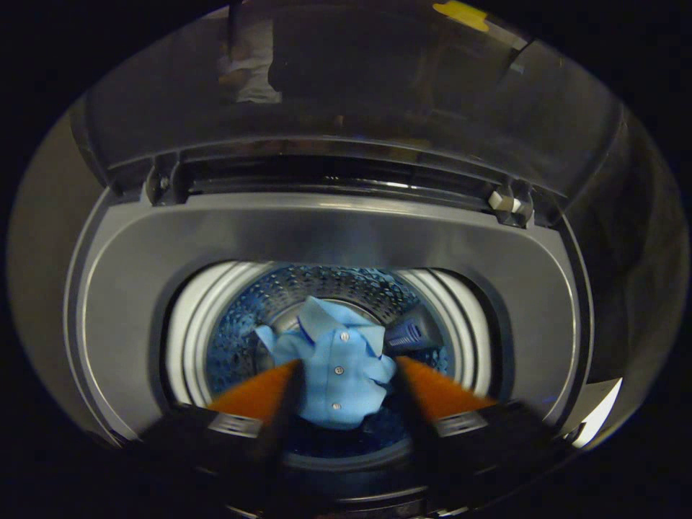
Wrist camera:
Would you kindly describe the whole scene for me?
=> The photo looks down into an open top-loading washing machine with a grey rim and a dark raised lid. A light blue buttoned garment lies in the perforated drum, with a dark blue item beside it. Two blurred orange-tipped gripper fingers reach in from the bottom of the view.
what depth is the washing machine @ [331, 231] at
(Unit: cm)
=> 14
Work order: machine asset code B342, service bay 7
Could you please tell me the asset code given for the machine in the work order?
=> B342
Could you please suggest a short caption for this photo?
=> Blue shirt inside a top-loading washer
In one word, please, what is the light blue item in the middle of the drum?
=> Shirt
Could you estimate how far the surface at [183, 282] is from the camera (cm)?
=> 17
